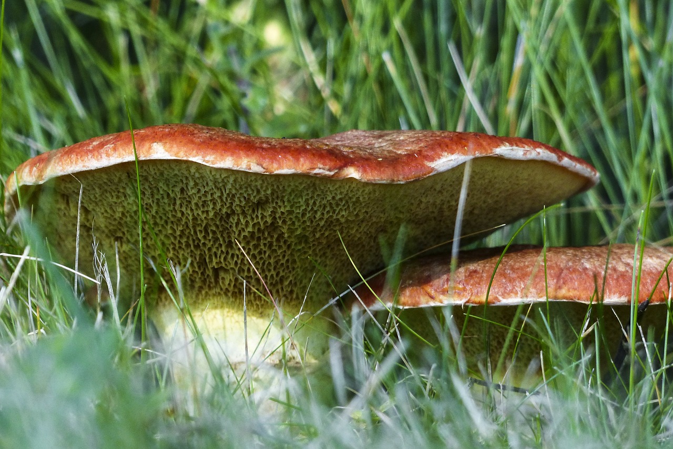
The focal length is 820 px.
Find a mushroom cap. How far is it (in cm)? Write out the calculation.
Position in the image: (283, 201)
Edge pixels: (9, 209), (594, 181)
Apparent span = √((594 − 9)² + (209 − 181)²) = 586 px
True span ≈ 11.5 cm
Distance from the camera = focal length × true span ÷ apparent span = 820 × 11.5 ÷ 586 = 16.1 cm
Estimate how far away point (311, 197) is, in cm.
15.5
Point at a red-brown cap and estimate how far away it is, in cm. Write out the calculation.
Position in the image: (295, 153)
Edge pixels: (9, 177), (590, 165)
Apparent span = √((590 − 9)² + (177 − 165)²) = 581 px
True span ≈ 10.5 cm
Distance from the camera = focal length × true span ÷ apparent span = 820 × 10.5 ÷ 581 = 14.8 cm
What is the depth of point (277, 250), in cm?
17.0
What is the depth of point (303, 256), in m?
0.173
